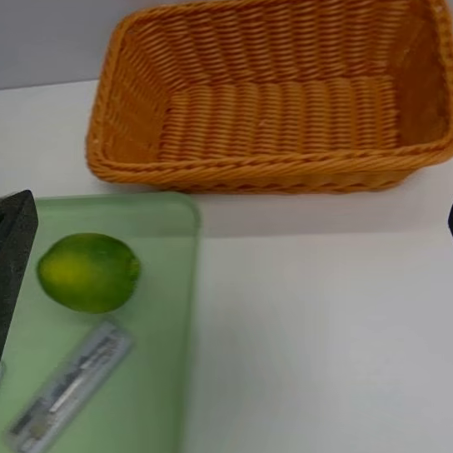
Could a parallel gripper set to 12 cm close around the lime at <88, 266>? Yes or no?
Yes.
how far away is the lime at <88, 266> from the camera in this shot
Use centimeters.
41.8
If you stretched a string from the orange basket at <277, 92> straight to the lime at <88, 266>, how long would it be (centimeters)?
26.0
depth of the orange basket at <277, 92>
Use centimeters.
53.6
